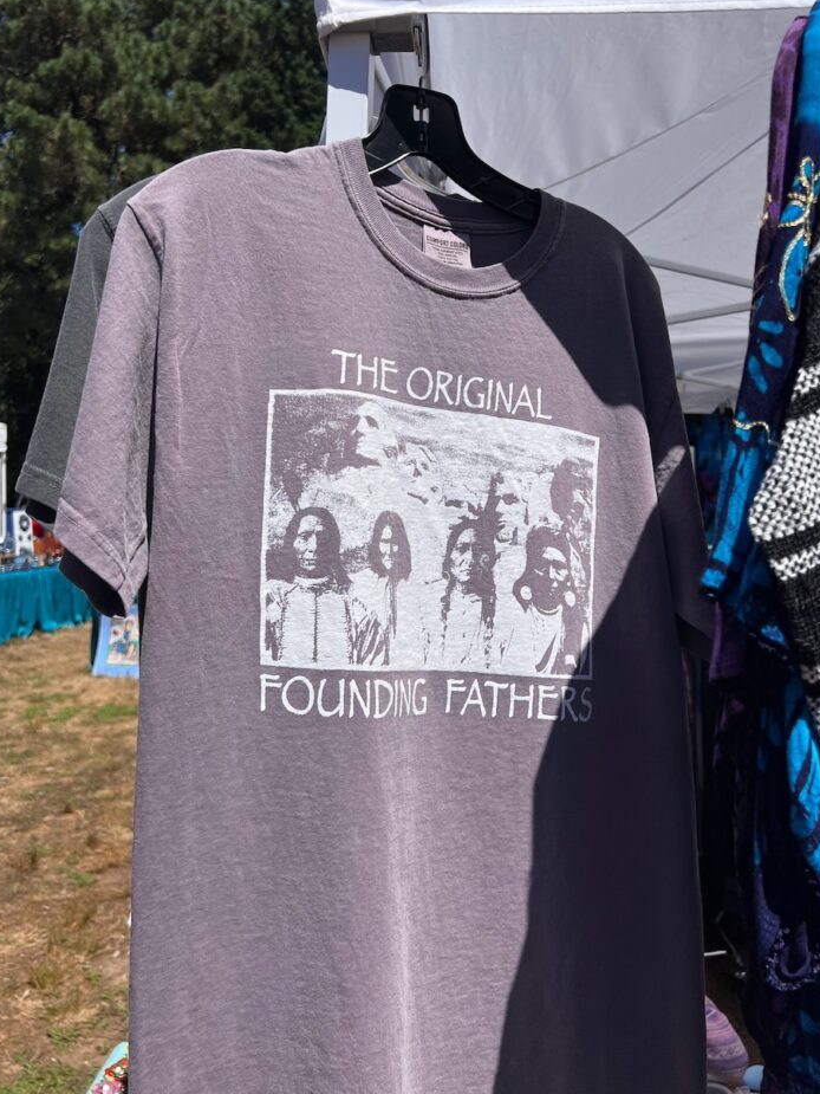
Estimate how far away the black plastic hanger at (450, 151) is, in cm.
132.6
